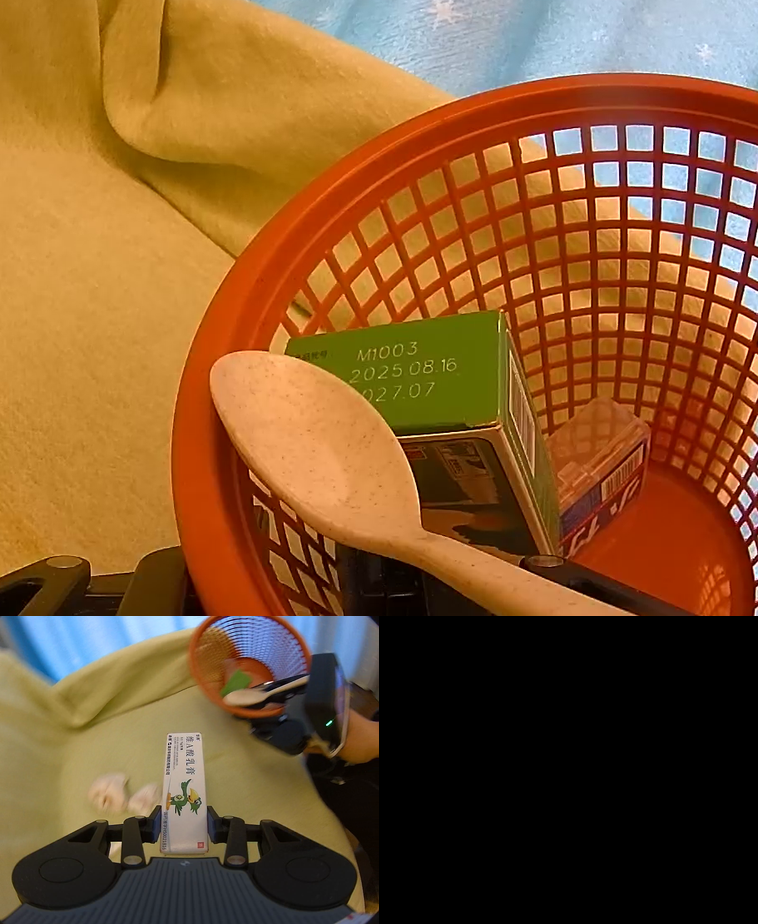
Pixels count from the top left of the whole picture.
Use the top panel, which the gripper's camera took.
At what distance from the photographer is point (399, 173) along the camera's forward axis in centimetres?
16.5

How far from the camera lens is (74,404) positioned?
276mm

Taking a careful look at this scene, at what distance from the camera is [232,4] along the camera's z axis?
18.98 inches

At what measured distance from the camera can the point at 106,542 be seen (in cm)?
22.3

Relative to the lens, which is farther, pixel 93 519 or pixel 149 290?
pixel 149 290

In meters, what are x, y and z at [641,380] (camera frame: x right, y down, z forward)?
(0.102, 0.026, 0.222)

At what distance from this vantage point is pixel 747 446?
0.652 ft

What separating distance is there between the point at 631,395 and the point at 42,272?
0.345 m

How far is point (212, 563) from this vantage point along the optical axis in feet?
0.273

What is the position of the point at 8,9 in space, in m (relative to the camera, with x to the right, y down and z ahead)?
(-0.303, -0.267, 0.408)

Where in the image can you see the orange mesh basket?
(718,145)

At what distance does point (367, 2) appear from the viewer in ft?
1.912

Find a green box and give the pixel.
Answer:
(427, 378)

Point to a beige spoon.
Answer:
(328, 453)

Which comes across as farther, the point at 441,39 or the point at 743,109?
the point at 441,39

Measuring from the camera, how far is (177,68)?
1.688 feet

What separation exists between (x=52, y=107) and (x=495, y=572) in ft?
1.927

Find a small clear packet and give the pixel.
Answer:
(602, 462)

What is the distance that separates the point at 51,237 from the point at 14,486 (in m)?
0.225

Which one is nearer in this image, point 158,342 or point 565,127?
point 565,127
